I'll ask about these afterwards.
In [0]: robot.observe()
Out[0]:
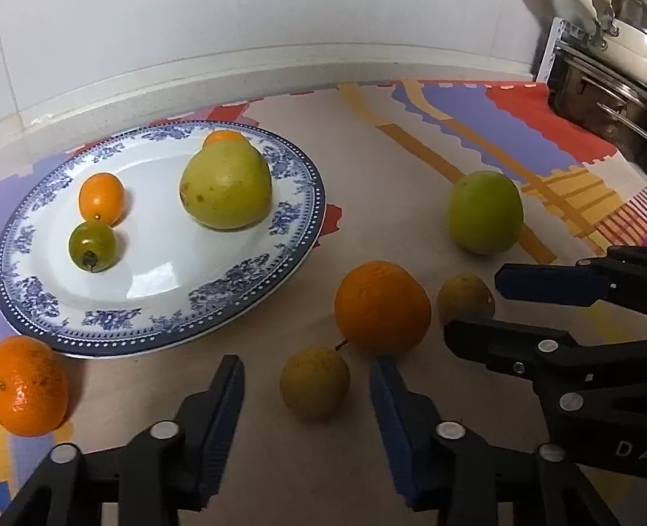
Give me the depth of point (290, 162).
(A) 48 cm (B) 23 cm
(B)
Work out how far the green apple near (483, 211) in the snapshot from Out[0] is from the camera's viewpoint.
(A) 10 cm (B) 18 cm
(B)
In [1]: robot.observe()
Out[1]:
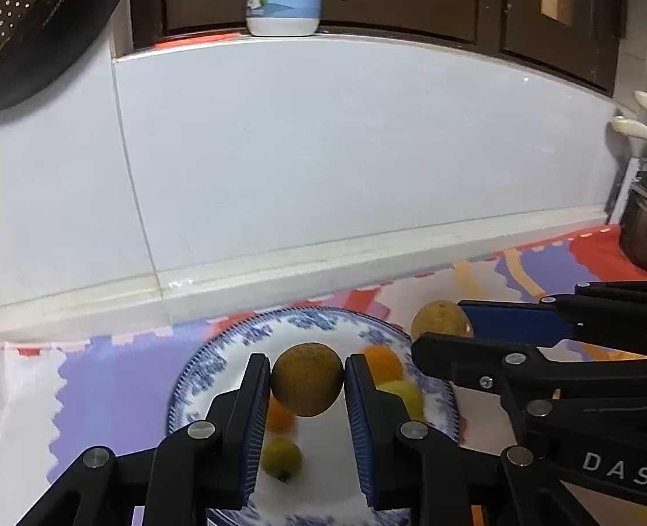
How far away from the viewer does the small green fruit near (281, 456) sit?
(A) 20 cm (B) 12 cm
(A)
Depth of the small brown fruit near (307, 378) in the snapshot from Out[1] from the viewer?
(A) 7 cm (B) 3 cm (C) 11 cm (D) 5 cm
(C)
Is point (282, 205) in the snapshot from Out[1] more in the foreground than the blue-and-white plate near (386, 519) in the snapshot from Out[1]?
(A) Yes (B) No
(B)
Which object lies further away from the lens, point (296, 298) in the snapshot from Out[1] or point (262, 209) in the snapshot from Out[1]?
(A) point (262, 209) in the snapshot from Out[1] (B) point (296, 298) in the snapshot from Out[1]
(B)
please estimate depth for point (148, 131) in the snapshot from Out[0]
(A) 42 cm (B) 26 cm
(B)
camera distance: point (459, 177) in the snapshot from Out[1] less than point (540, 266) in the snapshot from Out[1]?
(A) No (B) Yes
(B)
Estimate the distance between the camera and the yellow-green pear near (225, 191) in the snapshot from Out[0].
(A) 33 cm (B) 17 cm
(B)
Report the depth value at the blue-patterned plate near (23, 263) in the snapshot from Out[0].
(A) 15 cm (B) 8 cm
(A)
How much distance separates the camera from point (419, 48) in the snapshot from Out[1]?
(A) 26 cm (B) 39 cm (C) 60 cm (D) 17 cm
(A)
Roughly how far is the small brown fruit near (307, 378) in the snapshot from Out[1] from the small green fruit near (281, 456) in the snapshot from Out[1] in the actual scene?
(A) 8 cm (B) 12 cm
(B)
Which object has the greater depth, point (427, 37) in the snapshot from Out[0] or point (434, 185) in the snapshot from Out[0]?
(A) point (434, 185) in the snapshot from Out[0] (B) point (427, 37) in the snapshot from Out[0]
(B)
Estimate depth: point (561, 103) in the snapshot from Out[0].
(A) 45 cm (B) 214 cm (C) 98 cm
(A)
